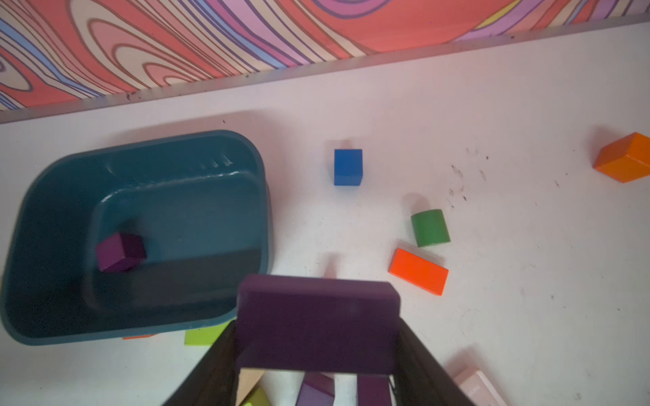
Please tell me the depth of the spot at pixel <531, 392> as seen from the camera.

Its depth is about 8 in.

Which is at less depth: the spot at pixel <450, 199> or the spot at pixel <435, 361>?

The spot at pixel <435, 361> is closer to the camera.

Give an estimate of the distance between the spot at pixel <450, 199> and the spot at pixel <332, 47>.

Best guess: 10 in.

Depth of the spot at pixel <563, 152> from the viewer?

The camera is 10 in from the spot at pixel <563, 152>.

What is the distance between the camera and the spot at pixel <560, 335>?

The spot at pixel <560, 335> sits about 8 in away.

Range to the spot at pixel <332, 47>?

The depth is 13 in.

